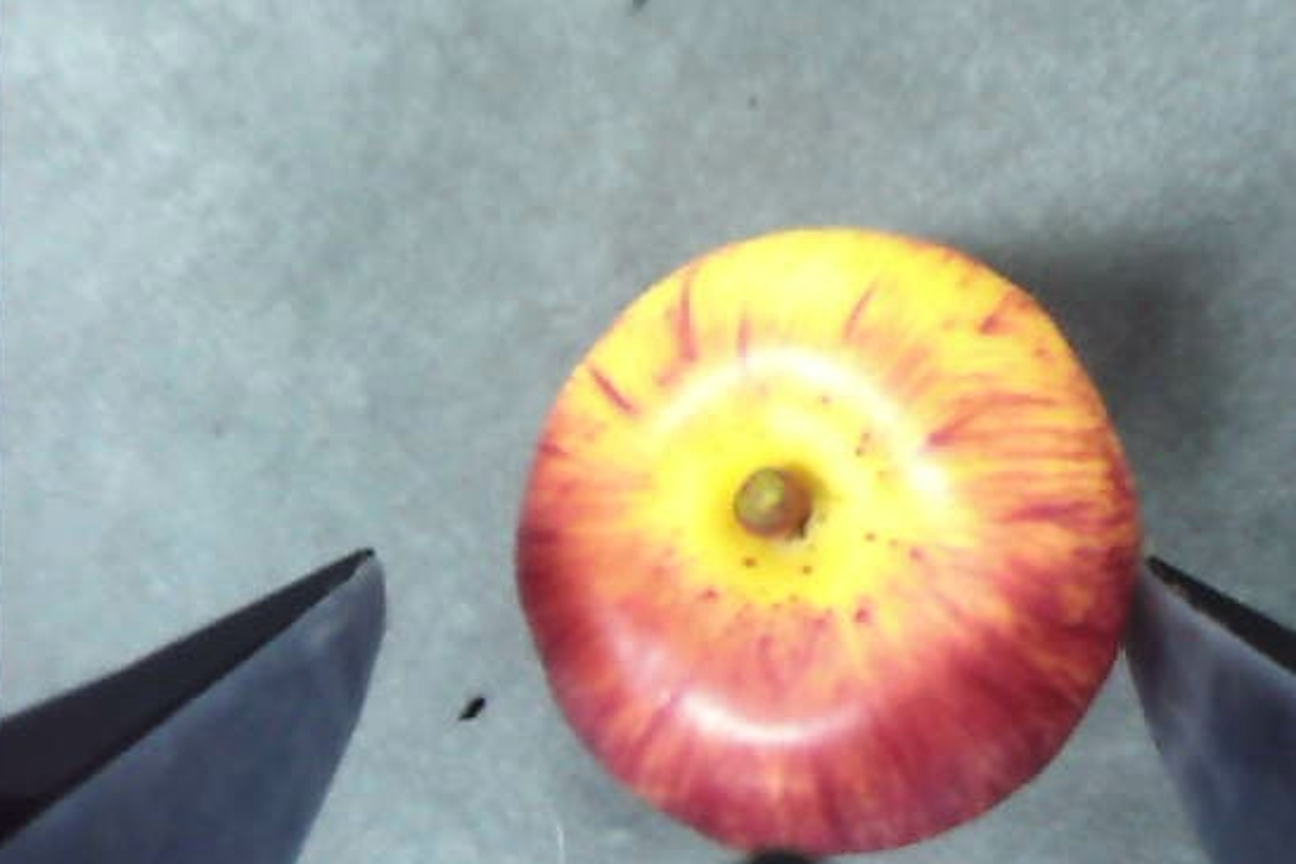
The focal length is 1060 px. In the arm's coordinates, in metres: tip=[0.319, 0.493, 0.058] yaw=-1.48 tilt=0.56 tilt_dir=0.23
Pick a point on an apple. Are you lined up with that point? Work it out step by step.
Apple: at (825, 538)
Where the gripper would land: (764, 579)
Offset right in the picture ≈ 0.008 m
Offset up in the picture ≈ 0.003 m
Picture right, in the arm's axes = (cos(yaw), sin(yaw)) = (cos(-1.48), sin(-1.48)) = (0.091, -0.996)
Picture up, in the arm's axes = (-sin(yaw), cos(yaw)) = (0.996, 0.091)
Move = offset right * picture right + offset up * picture up = 0.008 * (0.091, -0.996) + 0.003 * (0.996, 0.091) = (0.004, -0.008) m
New position = tip + move = (0.319, 0.493) + (0.004, -0.008) = (0.323, 0.485) m
Distance to move = sqrt(0.004^2 + (-0.008)^2) = 0.009 m
Lined up (within 0.02 m)? 0.009 < 0.02, so yes
